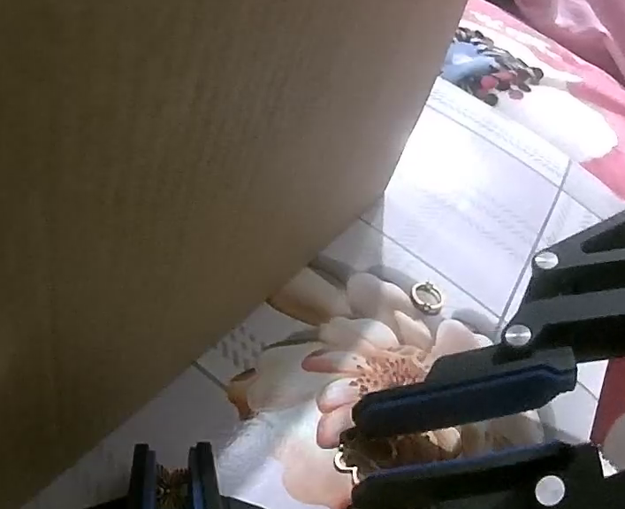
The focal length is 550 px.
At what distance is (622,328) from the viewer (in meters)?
0.12

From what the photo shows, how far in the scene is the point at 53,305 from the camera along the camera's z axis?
6.7 centimetres

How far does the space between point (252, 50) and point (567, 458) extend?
10.4 cm

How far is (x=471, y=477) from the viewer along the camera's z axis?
112 millimetres

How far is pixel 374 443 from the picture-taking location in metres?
0.14

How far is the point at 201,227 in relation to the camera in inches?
3.70

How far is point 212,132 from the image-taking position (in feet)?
0.25

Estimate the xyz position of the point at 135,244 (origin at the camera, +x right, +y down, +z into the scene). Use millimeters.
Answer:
(-26, -2, 78)

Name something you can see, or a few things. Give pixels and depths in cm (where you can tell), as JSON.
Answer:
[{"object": "floral sheet", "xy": [473, 198], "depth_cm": 24.7}, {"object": "small gold trinket", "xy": [168, 486]}, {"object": "earring", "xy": [346, 459], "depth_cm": 13.8}]

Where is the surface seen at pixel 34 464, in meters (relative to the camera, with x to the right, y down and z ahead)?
(-0.054, 0.042, 0.092)

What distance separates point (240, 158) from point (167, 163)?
0.82 inches

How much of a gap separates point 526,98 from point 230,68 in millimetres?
310

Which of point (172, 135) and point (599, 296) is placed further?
point (599, 296)

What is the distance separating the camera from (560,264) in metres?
0.14

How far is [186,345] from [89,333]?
49 millimetres

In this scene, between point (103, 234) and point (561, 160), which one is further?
point (561, 160)

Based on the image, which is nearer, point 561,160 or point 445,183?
point 445,183

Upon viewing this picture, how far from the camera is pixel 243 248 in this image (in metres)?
0.12
